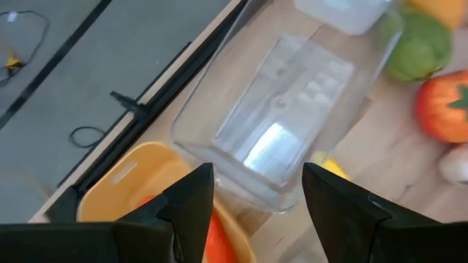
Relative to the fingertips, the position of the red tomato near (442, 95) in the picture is higher.
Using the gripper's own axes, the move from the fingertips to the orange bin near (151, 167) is 13 centimeters left, 11 centimeters down and 21 centimeters forward.
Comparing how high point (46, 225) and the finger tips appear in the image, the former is lower.
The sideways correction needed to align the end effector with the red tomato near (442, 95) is 22 centimeters right.
